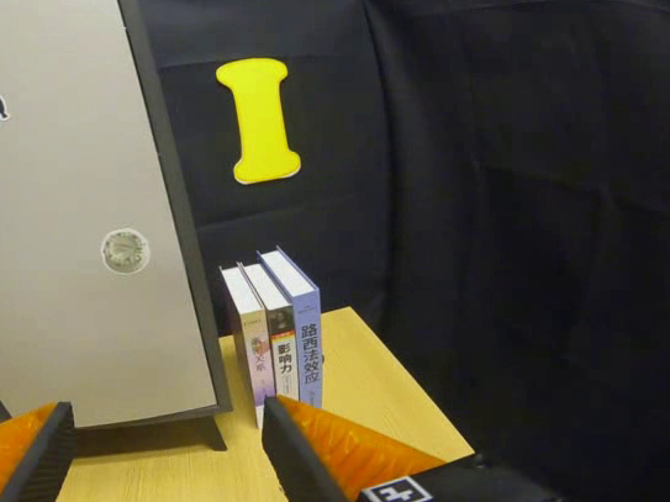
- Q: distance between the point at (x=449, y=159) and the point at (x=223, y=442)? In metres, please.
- 0.773 meters
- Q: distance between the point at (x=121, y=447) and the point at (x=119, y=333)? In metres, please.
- 0.281 meters
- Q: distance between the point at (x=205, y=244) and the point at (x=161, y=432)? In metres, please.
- 0.445 meters
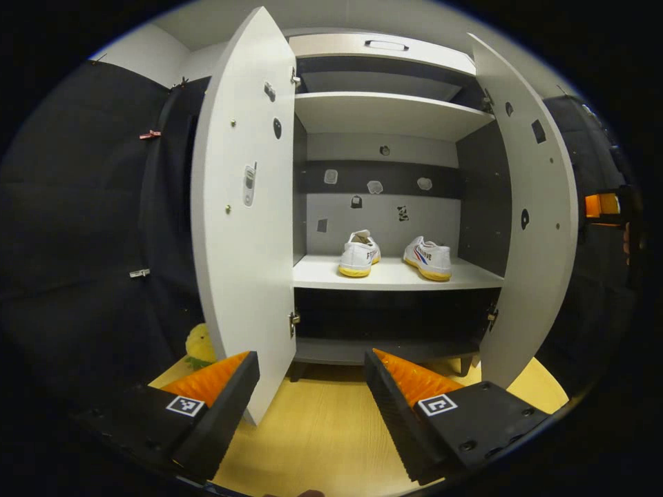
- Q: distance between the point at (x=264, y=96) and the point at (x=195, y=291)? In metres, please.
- 0.886 meters
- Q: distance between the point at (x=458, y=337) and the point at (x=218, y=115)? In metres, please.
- 0.660 meters
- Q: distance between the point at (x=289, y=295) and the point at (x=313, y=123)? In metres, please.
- 0.529 meters
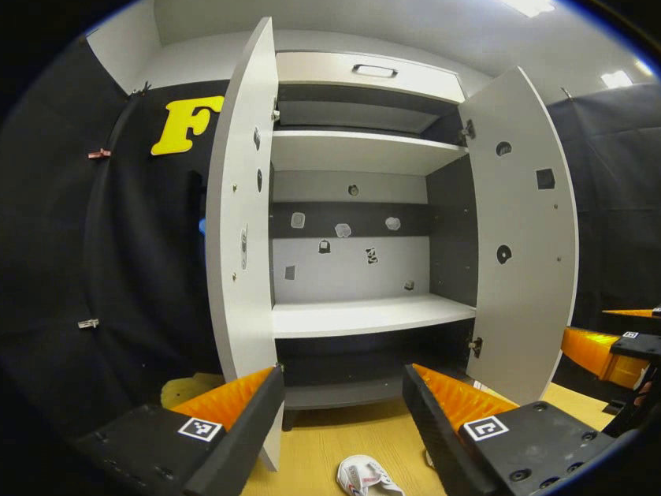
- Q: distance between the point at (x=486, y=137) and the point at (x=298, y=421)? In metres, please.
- 0.886 meters
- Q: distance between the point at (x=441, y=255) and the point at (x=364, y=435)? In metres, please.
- 0.593 meters
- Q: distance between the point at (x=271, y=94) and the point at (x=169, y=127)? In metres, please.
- 0.667 meters
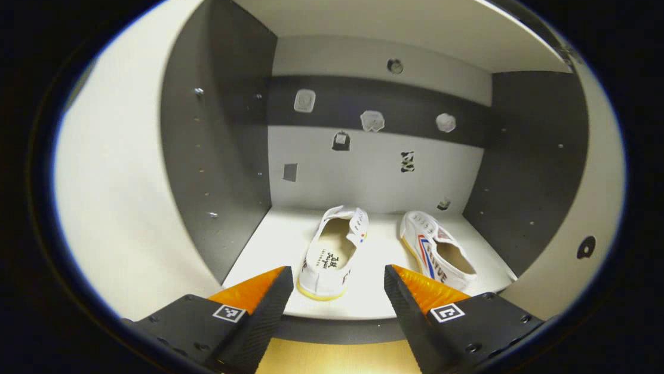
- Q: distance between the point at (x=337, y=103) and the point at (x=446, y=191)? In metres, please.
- 0.334 meters
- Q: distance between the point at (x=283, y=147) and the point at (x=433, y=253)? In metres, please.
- 0.348 meters
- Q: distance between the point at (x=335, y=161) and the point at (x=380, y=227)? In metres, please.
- 0.184 meters
